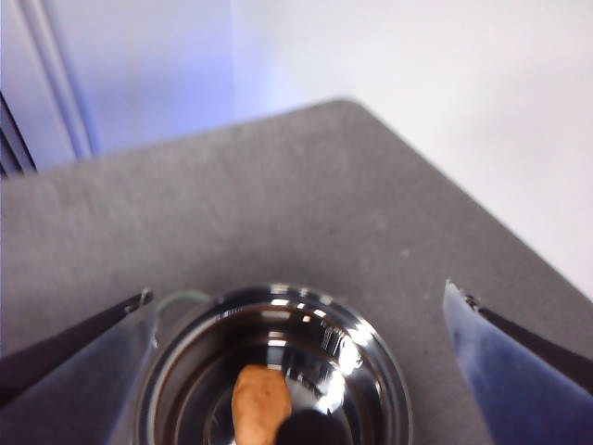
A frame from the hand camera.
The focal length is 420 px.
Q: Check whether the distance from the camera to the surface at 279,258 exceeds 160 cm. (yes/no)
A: no
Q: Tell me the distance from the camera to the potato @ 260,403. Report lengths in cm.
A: 38.7 cm
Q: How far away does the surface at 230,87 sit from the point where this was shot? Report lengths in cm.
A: 149.7 cm
